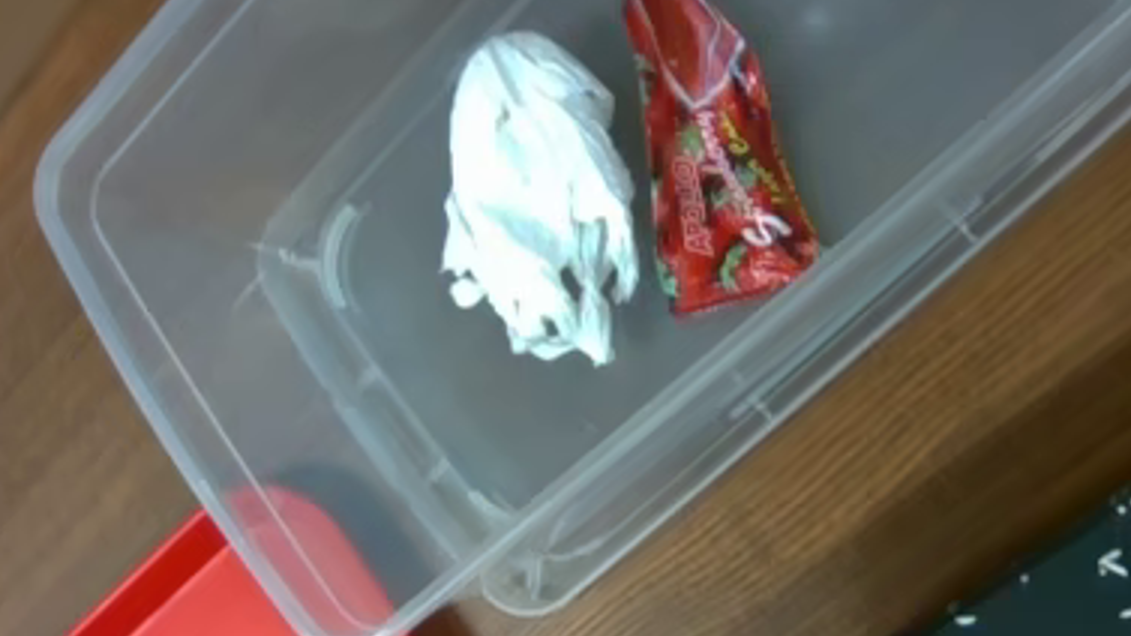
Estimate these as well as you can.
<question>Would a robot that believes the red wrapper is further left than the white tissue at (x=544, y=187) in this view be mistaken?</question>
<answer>Yes</answer>
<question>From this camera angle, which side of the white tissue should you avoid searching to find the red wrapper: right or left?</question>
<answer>Left</answer>
